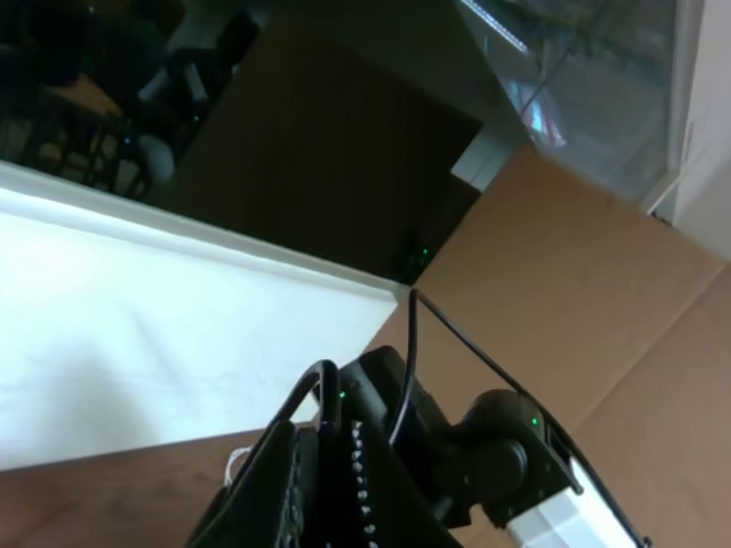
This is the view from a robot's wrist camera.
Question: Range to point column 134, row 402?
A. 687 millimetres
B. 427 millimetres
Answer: A

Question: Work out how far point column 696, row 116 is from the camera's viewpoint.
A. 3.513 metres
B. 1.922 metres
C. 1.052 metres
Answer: B

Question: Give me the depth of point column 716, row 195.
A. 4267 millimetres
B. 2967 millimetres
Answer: B

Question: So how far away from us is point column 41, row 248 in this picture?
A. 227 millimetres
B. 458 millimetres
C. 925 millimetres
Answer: B

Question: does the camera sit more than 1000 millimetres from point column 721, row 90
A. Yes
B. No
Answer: A

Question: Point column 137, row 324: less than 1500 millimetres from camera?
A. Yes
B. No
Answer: A

